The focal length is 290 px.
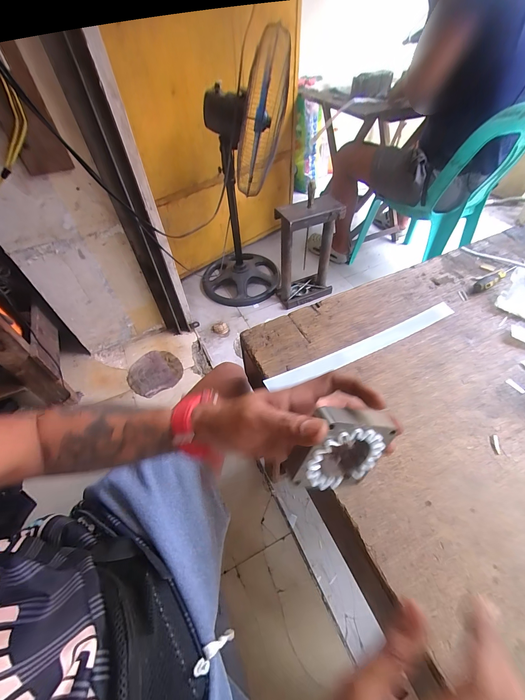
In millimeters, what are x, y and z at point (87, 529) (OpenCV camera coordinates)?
(-238, 243, 388)

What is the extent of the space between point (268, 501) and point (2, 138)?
1026 mm

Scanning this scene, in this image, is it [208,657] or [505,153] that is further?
[505,153]

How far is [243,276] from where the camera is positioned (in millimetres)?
1534

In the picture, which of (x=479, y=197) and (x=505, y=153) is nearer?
(x=505, y=153)

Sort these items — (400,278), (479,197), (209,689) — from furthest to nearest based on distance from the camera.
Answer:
(479,197), (400,278), (209,689)

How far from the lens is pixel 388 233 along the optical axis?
165.6 cm

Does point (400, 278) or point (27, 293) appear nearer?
point (400, 278)

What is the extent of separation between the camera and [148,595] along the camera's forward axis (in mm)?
319

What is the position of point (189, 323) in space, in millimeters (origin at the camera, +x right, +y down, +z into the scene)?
(-294, -106, 1145)

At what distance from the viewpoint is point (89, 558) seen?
33.4 cm

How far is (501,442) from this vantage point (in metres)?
0.34

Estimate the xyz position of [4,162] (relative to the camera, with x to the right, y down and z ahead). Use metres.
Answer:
(-0.560, -0.407, 0.621)

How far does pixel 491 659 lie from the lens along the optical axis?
159 millimetres

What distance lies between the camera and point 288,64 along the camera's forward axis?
0.96 m

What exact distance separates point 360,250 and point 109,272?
4.344 ft

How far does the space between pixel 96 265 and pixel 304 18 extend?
1.37 m

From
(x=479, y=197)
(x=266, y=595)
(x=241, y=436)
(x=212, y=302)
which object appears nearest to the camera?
(x=241, y=436)

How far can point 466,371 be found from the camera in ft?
1.31

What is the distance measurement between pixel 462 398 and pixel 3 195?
1.02m

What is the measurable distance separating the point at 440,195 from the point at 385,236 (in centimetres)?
68.2

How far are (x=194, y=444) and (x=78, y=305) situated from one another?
0.88m

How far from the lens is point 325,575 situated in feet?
2.61
